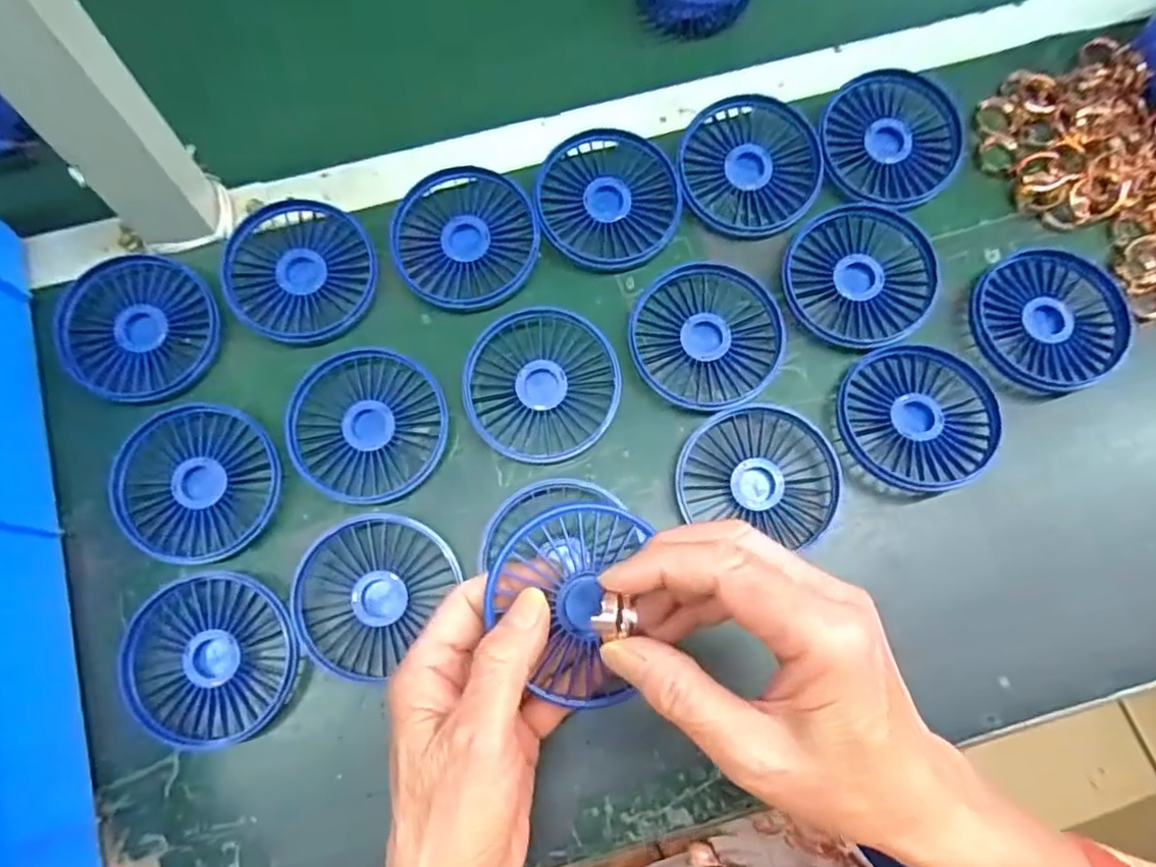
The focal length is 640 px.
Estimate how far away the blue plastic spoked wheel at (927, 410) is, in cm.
36.5
